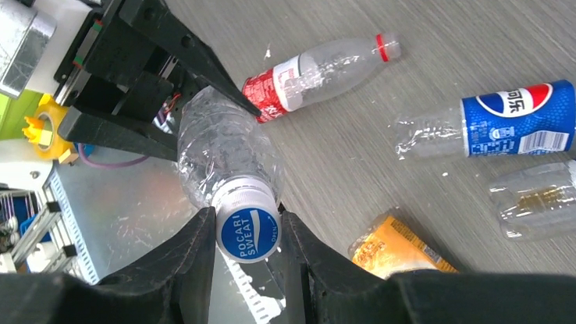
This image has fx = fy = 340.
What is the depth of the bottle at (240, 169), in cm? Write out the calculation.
Actual span ~ 5.8 cm
Edge pixels: (191, 201), (274, 148)
Apparent span = sqrt((274 - 191)**2 + (201 - 148)**2) = 98 px
Depth = focal length * actual span / apparent span = 340 * 5.8 / 98 = 20.1 cm
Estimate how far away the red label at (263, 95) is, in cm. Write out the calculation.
Actual span ~ 5.6 cm
Edge pixels: (256, 76), (272, 118)
Apparent span = sqrt((272 - 256)**2 + (118 - 76)**2) = 45 px
Depth = focal length * actual span / apparent span = 340 * 5.6 / 45 = 42.3 cm
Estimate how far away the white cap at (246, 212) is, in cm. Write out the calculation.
Actual span ~ 3.9 cm
Edge pixels: (242, 177), (252, 262)
Apparent span = sqrt((252 - 242)**2 + (262 - 177)**2) = 86 px
Depth = focal length * actual span / apparent span = 340 * 3.9 / 86 = 15.4 cm
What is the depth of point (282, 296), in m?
0.476
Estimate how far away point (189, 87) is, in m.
0.544
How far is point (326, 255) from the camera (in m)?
0.091
